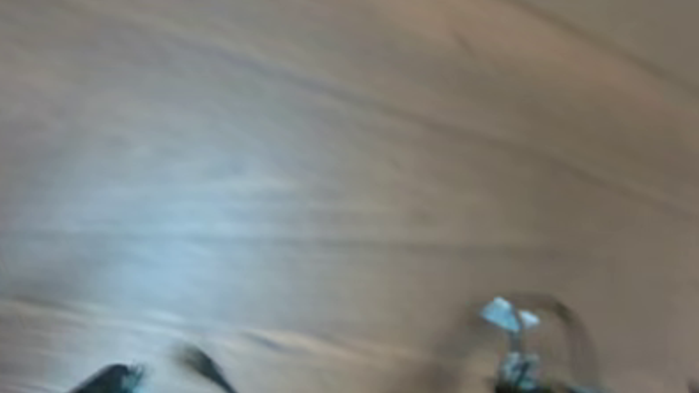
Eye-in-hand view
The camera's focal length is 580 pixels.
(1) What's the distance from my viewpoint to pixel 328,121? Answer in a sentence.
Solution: The range from the camera to pixel 328,121 is 0.497m.
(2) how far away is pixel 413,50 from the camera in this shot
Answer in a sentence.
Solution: Measured from the camera, pixel 413,50 is 0.552m away.
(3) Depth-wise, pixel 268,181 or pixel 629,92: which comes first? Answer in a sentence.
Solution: In the depth comparison of pixel 268,181 and pixel 629,92, the closer one is pixel 268,181.
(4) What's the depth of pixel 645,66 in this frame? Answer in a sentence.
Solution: The depth of pixel 645,66 is 0.728m.
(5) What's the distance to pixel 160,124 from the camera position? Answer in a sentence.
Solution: The distance between the lens and pixel 160,124 is 0.426m.
